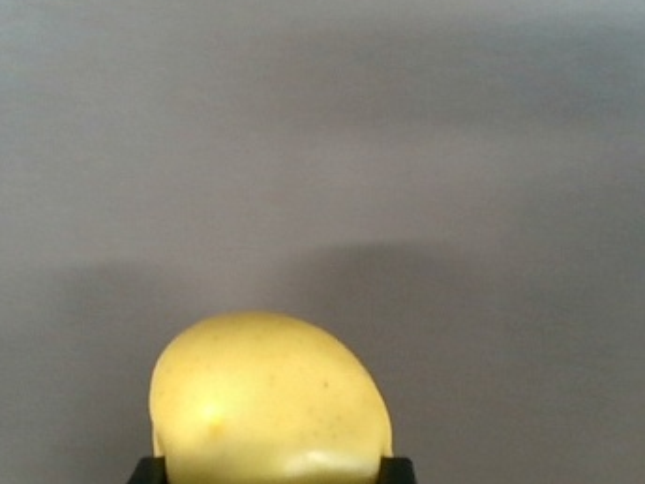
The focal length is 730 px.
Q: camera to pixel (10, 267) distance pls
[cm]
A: about 22.2 cm
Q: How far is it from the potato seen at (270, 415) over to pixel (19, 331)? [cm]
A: about 12.4 cm
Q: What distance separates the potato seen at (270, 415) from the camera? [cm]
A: about 13.6 cm
